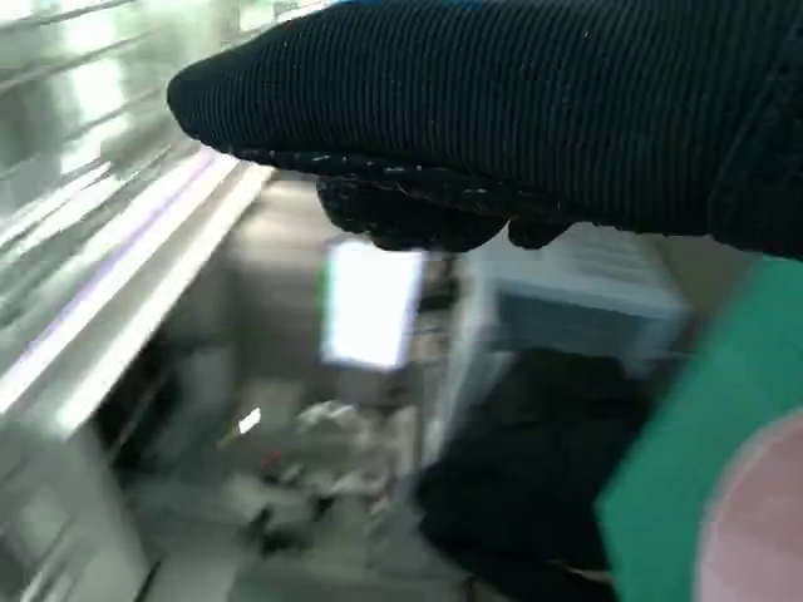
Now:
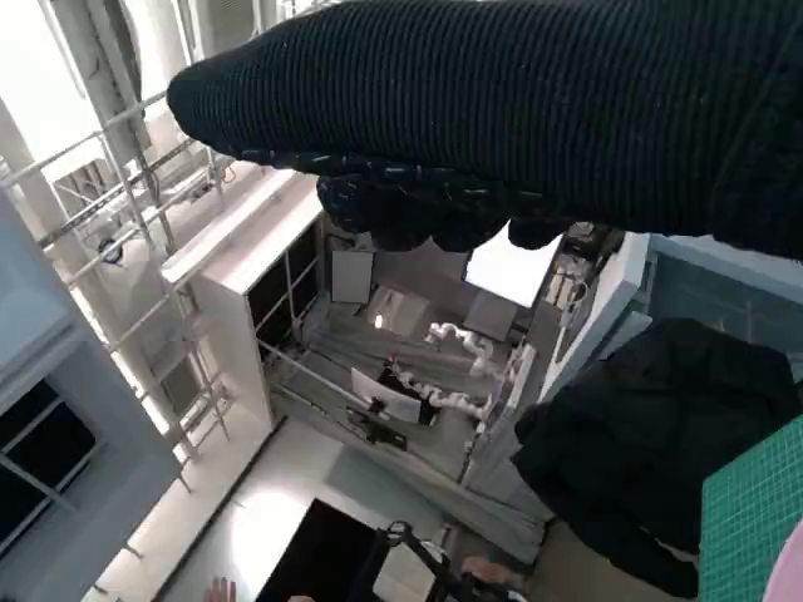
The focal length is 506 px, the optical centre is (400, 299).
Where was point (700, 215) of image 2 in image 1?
on the gripper
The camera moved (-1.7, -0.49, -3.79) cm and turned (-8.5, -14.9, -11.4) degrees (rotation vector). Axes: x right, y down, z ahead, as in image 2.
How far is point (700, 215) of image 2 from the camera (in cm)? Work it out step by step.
Match in image 1: it moves with the camera, so can't triangulate
Estimated depth ≈ 6.1 cm
